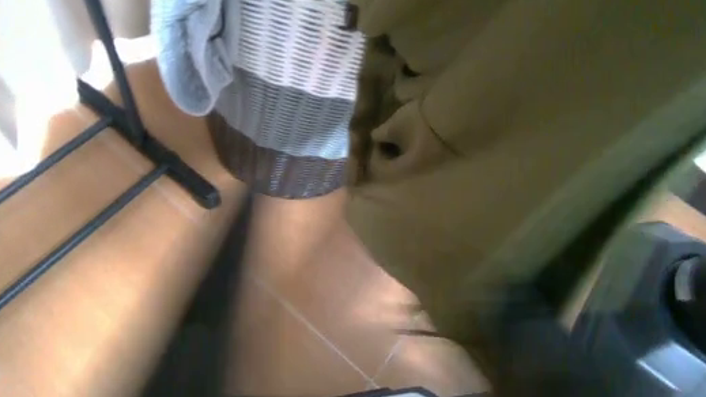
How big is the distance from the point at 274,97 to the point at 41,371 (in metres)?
0.555

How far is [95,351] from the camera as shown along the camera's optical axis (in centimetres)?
67.5

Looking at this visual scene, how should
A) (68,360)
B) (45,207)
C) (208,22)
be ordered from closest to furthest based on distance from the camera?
(208,22) < (68,360) < (45,207)

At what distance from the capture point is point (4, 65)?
71.7 centimetres

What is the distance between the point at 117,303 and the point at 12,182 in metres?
0.309

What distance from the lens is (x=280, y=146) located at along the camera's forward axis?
0.717 meters

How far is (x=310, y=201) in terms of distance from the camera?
34.84 inches

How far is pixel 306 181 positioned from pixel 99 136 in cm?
42.8

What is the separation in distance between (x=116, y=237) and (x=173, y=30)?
44.8 cm

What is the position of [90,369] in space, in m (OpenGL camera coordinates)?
(-0.413, -0.269, -0.661)

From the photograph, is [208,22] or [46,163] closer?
[208,22]

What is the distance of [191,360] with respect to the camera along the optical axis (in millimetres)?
700

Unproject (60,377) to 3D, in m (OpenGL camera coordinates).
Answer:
(-0.454, -0.278, -0.647)

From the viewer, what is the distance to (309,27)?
1.728 feet

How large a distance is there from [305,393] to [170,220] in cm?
39.0

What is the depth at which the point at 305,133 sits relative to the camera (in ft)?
2.243

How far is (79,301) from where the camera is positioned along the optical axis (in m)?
0.703

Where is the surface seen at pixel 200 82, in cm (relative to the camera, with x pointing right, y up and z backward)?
(-18.6, 14.2, -53.1)

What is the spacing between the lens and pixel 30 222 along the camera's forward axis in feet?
2.442

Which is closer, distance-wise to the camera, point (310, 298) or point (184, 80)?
point (184, 80)

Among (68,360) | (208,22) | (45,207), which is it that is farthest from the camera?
(45,207)

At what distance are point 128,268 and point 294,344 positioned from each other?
31.8cm

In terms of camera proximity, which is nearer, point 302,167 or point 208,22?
point 208,22
